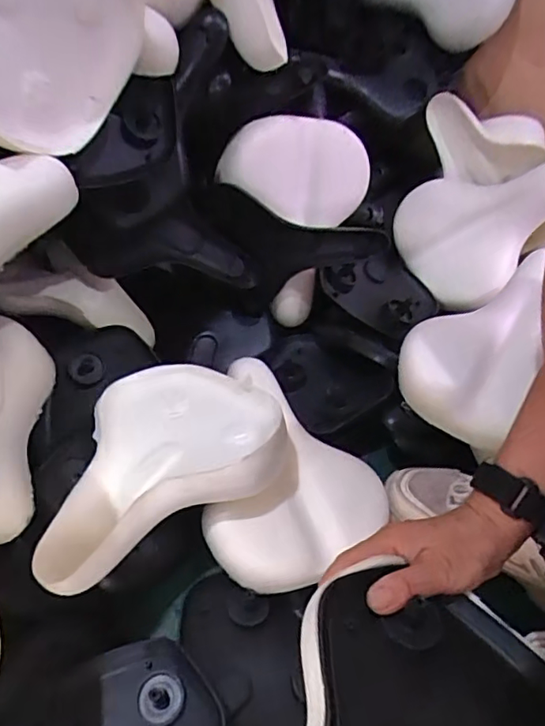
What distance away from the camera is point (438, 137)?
783mm

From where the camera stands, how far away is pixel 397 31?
32.36 inches

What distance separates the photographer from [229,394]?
59.2 centimetres

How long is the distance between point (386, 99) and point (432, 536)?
2.236 ft

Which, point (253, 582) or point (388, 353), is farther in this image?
point (388, 353)

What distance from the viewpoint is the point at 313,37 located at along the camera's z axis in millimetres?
720

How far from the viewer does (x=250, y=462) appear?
488mm

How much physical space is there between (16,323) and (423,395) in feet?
1.444

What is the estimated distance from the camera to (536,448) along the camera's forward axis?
395 millimetres

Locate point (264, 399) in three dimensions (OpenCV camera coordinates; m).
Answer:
(-0.008, 0.037, 0.566)

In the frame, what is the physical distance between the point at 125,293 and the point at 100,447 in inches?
9.60

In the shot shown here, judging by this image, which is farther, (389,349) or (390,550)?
(389,349)

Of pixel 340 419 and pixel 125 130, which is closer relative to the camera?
pixel 125 130

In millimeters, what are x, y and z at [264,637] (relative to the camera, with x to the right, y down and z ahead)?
(-8, 258, 531)

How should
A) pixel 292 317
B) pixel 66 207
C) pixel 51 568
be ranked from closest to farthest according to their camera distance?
1. pixel 51 568
2. pixel 66 207
3. pixel 292 317

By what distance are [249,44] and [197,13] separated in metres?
0.060

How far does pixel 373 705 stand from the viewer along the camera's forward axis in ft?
1.068

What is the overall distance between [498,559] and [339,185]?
46.3 centimetres

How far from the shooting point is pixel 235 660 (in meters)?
0.511

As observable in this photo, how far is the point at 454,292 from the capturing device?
73.3 centimetres

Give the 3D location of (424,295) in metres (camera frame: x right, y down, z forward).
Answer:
(0.195, -0.086, 0.723)

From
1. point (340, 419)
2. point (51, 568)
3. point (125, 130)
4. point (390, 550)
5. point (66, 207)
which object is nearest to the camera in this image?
point (390, 550)

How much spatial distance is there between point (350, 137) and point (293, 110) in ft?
0.356
